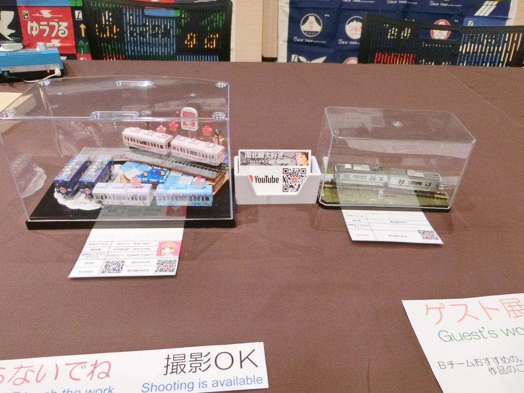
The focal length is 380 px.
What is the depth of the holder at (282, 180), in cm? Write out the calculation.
Endpoints: (233, 174), (321, 174)
Physical span ≈ 10.7 cm
Span in the image = 321 − 233 = 88 px
Distance = focal length × physical span / span in the image = 380 × 10.7 / 88 = 46.2 cm
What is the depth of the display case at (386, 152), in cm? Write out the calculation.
Endpoints: (316, 155), (468, 161)
Physical span ≈ 18.5 cm
Span in the image = √((468 − 316)² + (161 − 155)²) = 152 px
Distance = focal length × physical span / span in the image = 380 × 18.5 / 152 = 46.2 cm
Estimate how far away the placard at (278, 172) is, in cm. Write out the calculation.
Endpoints: (237, 171), (310, 171)
Physical span ≈ 9.1 cm
Span in the image = 310 − 237 = 73 px
Distance = focal length × physical span / span in the image = 380 × 9.1 / 73 = 47.4 cm
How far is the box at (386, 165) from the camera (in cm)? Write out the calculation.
Endpoints: (316, 155), (468, 161)
Physical span ≈ 18.5 cm
Span in the image = √((468 − 316)² + (161 − 155)²) = 152 px
Distance = focal length × physical span / span in the image = 380 × 18.5 / 152 = 46.2 cm
